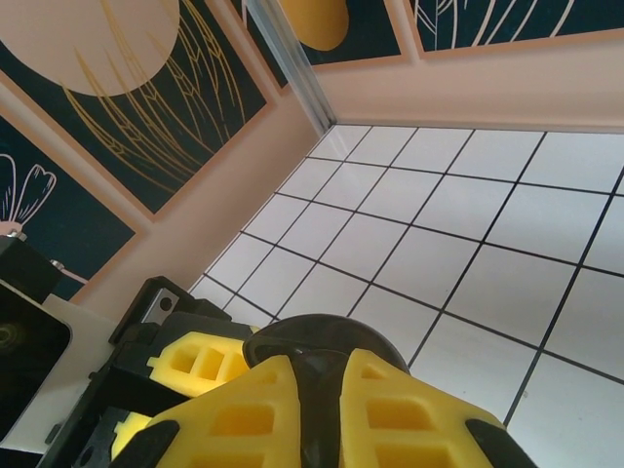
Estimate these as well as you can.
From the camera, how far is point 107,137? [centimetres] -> 59.1
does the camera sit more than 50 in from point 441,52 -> No.
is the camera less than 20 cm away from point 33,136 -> No.
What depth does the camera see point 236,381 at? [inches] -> 3.0
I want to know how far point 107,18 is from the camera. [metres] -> 0.555
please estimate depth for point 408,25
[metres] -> 0.566
